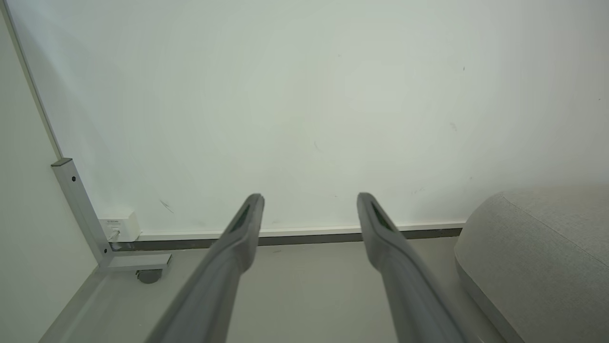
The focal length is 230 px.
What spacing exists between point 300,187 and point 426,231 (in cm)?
52.0

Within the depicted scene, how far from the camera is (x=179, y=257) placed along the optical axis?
2.469 ft

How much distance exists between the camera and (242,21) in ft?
1.731

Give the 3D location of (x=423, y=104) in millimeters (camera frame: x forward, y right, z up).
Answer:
(657, 338, 225)

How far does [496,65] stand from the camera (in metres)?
0.625

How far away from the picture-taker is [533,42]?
1.975 feet

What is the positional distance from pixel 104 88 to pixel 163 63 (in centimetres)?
16.8

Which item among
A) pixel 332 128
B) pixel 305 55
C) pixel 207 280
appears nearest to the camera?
pixel 207 280

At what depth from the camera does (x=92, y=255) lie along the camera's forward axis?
0.590 metres

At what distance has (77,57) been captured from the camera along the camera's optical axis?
0.520 meters

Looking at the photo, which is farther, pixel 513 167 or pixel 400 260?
pixel 513 167

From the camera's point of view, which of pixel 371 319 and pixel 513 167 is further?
pixel 513 167

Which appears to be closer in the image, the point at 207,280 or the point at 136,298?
the point at 207,280

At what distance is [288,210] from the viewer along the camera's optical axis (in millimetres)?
772

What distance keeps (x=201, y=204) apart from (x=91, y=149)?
13.02 inches

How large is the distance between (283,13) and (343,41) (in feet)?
0.510

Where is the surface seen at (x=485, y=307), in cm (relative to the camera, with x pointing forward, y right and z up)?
(56.7, 45.7, -31.7)

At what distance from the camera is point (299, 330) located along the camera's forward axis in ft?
1.857

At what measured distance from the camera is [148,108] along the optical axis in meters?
0.589

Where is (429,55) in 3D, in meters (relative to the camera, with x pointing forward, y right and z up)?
(0.599, 0.330, 0.338)

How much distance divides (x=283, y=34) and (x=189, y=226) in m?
0.638

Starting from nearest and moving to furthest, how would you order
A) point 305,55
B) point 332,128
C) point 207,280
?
point 207,280 < point 305,55 < point 332,128

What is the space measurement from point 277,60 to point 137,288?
739 mm
